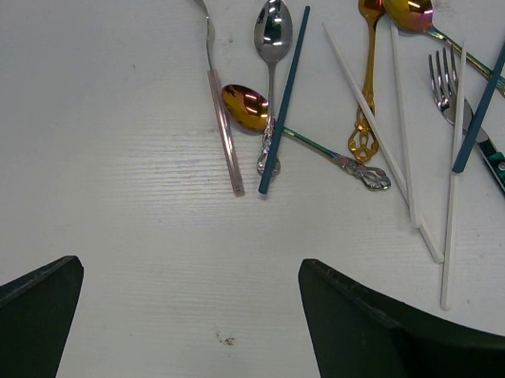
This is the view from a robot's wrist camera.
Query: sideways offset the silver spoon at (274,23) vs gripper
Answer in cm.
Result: right by 7
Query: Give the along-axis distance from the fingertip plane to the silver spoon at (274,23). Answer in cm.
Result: 26
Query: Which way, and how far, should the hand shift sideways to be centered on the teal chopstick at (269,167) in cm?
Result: right by 6
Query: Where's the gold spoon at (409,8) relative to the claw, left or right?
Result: right
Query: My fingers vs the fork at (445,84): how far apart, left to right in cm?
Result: right by 22
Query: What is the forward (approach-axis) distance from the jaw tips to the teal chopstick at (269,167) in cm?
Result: 15
